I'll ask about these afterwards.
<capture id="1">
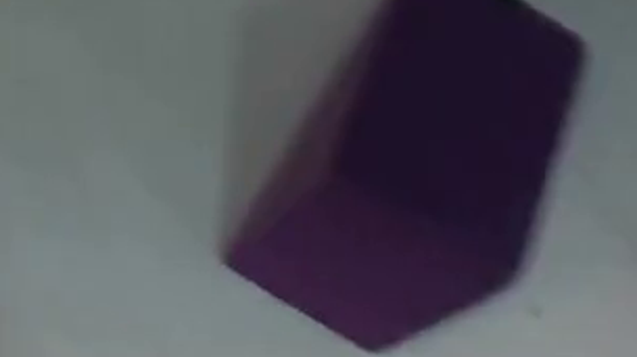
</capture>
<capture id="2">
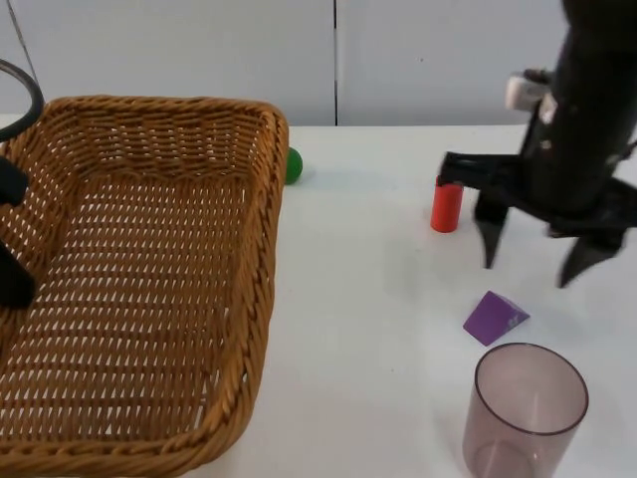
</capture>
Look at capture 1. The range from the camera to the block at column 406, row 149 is 16.8 centimeters.
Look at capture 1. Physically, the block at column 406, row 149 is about 5.7 centimeters in length.
